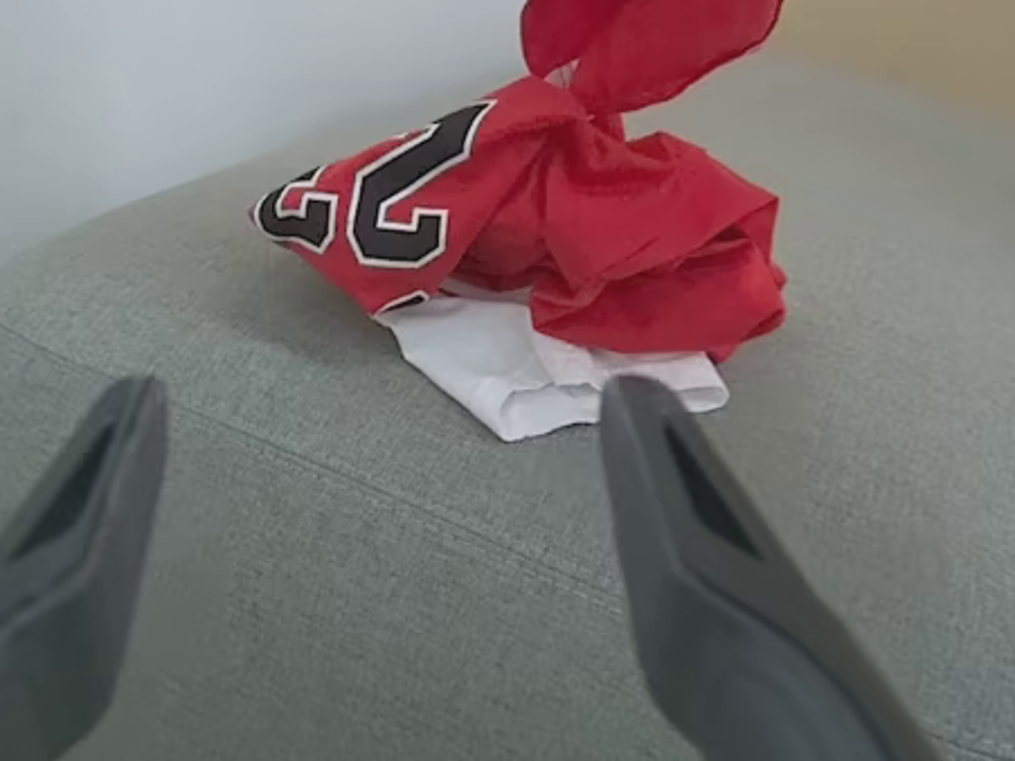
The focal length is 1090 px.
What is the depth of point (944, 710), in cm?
34.6
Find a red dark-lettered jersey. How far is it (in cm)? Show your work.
Location: (516, 199)
Edges: (312, 171), (769, 247)
Span in the image = √((769 - 312)² + (247 - 171)²) = 463 px
True span ≈ 18.9 cm
Depth = focal length × true span / span in the image = 1090 × 18.9 / 463 = 44.5 cm
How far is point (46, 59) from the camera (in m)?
0.65
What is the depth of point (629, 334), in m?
0.43
